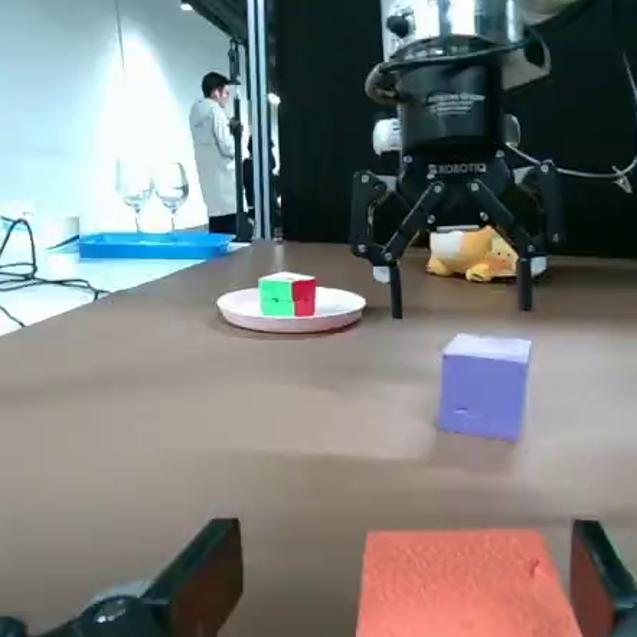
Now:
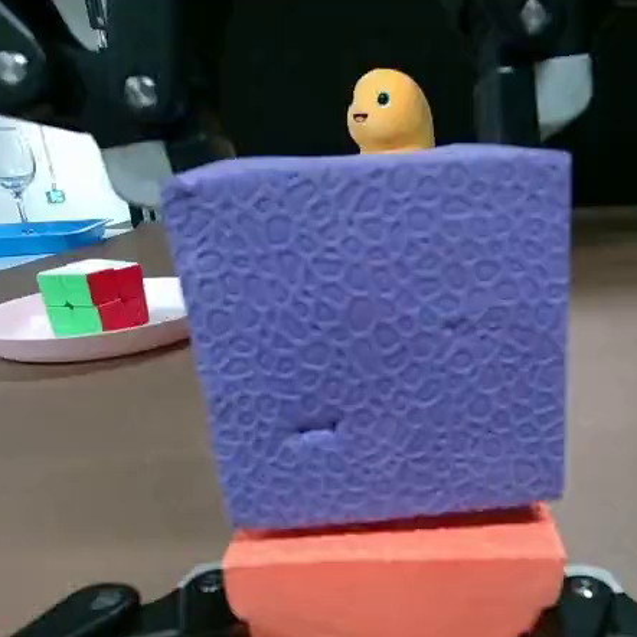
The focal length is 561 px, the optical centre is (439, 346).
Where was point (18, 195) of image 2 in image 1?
[173, 212]
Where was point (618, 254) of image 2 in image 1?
[629, 300]
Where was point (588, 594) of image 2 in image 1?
on the gripper
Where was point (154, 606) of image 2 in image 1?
on the gripper
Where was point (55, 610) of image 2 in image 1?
on the gripper
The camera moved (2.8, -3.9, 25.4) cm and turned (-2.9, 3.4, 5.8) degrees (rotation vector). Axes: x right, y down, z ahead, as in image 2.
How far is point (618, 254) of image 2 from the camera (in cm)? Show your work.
In image 1: (629, 300)
Lens distortion: small
Corrected for the turn = (629, 300) rotated by (2.9, -3.4, -5.8) degrees = (587, 255)
Disparity in x = 587 − 618 = -31 px
Pixels from centre = 587 − 439 = 148 px
Depth = (focal length × move right − pixels from centre × move ahead) ÷ disparity = (561 × 2.8 − 148 × 25.4) ÷ (-31) = (1570.8 − 3759.2) ÷ (-31) = -2188.4 ÷ (-31) = 70.6 cm
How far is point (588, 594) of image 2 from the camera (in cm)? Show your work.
In image 1: it moves with the camera, so can't triangulate
Depth ≈ 10.1 cm
